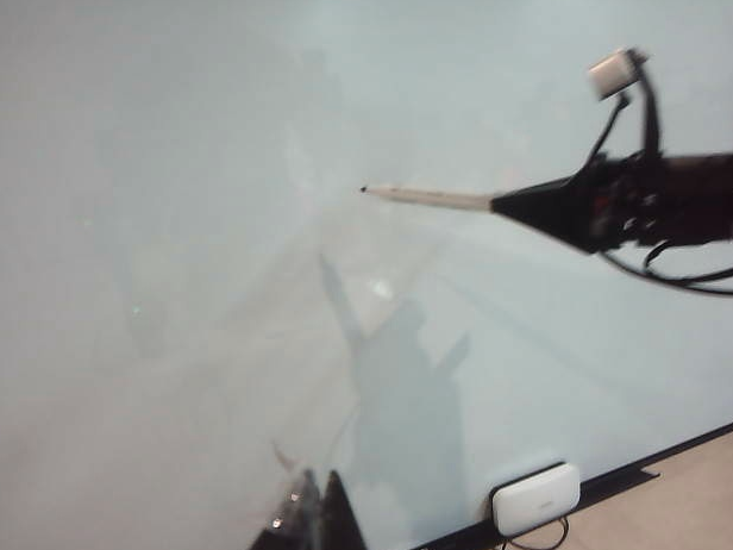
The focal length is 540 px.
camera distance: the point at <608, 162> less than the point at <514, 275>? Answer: yes
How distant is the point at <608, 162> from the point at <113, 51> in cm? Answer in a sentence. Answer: distance from the point at <113, 51> to the point at <608, 162> is roughly 39.1 centimeters
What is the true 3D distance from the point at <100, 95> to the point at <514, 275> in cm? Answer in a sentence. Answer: The real-world distance between the point at <100, 95> and the point at <514, 275> is approximately 46.4 centimeters.
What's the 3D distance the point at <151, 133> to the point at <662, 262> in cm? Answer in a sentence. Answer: The segment joining the point at <151, 133> and the point at <662, 262> has a length of 64.1 centimeters.
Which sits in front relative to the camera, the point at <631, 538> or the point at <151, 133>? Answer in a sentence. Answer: Between the point at <631, 538> and the point at <151, 133>, the one more in the foreground is the point at <151, 133>.
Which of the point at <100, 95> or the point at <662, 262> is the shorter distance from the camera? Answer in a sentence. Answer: Looking at the point at <100, 95> and the point at <662, 262>, the camera sits closer to the point at <100, 95>.
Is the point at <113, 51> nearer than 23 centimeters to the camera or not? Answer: no
